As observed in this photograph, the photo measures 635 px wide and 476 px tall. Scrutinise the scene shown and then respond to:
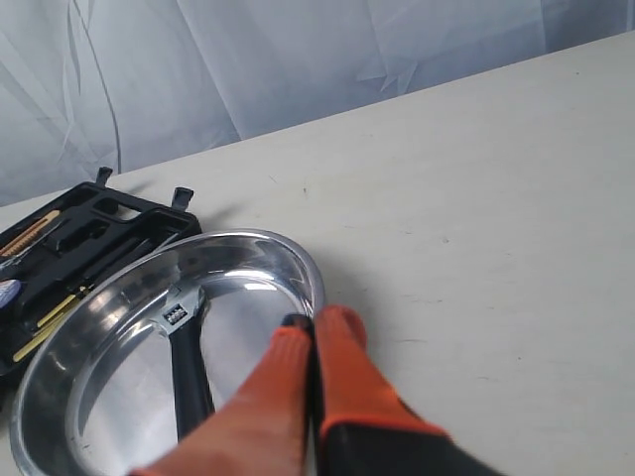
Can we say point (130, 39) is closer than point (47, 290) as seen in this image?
No

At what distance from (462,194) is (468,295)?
0.12 metres

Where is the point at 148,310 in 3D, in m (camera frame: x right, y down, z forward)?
(-0.149, 0.082, 0.436)

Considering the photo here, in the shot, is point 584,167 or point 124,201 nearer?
point 584,167

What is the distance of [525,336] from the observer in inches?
12.22

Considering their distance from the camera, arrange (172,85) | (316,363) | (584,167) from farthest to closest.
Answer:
(172,85) → (584,167) → (316,363)

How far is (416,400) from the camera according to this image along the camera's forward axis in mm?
298

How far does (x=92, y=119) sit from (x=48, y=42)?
0.393ft

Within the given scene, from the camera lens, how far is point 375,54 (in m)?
0.68

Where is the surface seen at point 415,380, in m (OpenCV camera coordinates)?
(0.062, 0.102, 0.309)

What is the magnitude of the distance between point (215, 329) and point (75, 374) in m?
0.12

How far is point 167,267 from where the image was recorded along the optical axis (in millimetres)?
444

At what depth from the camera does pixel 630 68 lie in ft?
1.73

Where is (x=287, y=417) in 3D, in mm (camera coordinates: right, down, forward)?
(-4, 30, 73)

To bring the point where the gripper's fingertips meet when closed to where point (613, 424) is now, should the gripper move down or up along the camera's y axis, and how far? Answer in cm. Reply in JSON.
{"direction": "down", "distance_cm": 7.5}

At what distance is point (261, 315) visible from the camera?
393 millimetres

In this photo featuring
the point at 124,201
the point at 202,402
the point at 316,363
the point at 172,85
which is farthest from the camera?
the point at 172,85

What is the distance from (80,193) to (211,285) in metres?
0.29

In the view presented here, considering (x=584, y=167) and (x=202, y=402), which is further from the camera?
(x=584, y=167)

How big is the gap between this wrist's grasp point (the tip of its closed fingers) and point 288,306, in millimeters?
276

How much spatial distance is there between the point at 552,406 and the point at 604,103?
0.35m

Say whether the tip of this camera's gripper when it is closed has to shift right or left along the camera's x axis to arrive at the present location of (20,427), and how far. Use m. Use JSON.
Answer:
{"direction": "left", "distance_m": 0.195}

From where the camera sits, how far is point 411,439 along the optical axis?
6.8 cm

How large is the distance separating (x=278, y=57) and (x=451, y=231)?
0.41 meters

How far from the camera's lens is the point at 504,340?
312 mm

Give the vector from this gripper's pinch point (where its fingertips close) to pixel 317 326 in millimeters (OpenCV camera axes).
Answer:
(1, -8, -14)

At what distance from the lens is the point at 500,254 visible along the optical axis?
1.221 feet
